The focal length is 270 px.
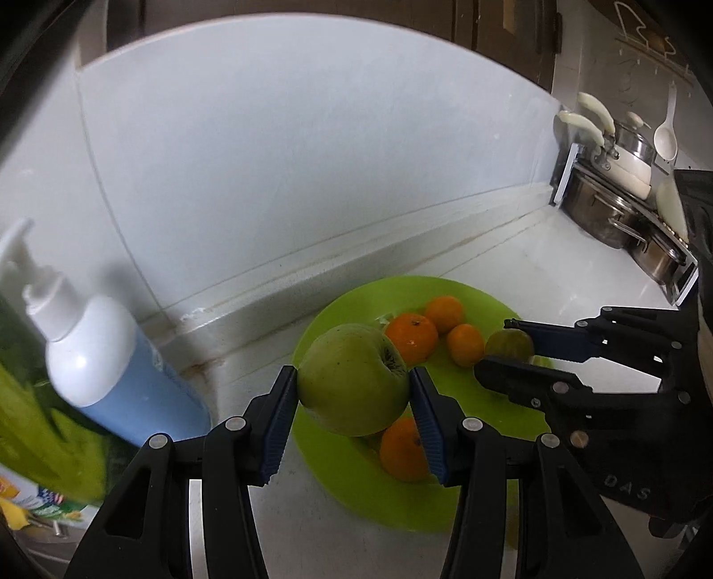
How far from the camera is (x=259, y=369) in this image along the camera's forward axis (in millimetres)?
215

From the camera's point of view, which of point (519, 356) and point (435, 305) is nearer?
point (519, 356)

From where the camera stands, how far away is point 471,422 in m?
0.07

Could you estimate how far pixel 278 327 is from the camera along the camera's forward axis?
24.2 cm

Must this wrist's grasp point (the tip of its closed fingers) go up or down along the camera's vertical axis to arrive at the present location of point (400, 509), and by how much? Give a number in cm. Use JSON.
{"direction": "down", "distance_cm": 9.0}

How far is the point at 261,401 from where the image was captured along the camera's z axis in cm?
9.0

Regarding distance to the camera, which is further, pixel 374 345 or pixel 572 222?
pixel 572 222

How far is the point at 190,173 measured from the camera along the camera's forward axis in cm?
13.1

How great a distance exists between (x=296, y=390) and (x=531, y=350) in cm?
11.9

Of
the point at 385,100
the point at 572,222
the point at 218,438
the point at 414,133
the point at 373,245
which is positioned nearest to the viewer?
the point at 218,438

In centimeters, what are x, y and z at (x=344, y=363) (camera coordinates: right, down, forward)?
(-0.3, 2.3, 10.0)

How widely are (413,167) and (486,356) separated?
0.628 ft

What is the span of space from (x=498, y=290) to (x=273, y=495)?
0.981 feet

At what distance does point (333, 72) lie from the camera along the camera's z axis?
13.5cm

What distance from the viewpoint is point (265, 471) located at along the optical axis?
6.5 centimetres

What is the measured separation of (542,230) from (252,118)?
48.6 cm

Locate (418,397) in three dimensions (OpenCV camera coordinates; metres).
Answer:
(0.025, 0.036, 0.099)

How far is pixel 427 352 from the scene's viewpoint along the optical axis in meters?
0.20

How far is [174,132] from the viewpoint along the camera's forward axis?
10.8 cm

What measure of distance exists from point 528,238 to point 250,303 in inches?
16.46

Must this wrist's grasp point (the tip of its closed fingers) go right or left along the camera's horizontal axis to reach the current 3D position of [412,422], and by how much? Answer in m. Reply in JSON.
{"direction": "right", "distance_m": 0.036}

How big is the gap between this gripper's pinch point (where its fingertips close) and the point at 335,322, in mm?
99

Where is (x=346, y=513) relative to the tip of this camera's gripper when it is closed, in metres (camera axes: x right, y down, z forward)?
(-0.004, 0.103, 0.009)

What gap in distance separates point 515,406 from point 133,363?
0.25 meters

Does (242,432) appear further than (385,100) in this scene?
No

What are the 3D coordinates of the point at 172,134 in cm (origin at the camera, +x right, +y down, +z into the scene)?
(-10.3, -9.5, 10.8)

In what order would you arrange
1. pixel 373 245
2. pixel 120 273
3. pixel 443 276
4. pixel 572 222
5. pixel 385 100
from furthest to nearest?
pixel 572 222
pixel 443 276
pixel 373 245
pixel 385 100
pixel 120 273
